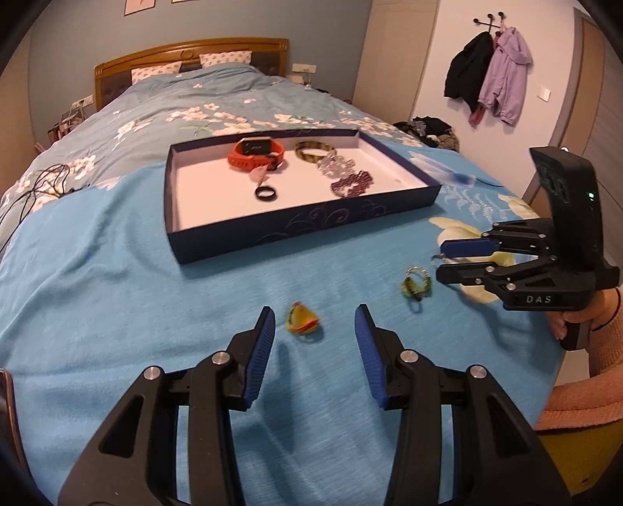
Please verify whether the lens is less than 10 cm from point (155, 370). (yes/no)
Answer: yes
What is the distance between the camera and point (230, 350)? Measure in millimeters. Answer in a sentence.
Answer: Looking through the camera, point (230, 350) is about 84 mm away.
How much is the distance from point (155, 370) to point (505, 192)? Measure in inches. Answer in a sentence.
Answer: From point (155, 370) to point (505, 192) it is 24.5 in.
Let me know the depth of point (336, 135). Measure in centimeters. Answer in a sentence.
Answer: Along the camera's viewing axis, point (336, 135) is 35.4 cm out.
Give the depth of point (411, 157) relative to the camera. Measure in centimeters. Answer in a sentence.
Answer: The camera sees point (411, 157) at a depth of 39.9 cm.
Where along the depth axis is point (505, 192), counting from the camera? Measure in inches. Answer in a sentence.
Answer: In this image, the depth of point (505, 192) is roughly 15.9 in.
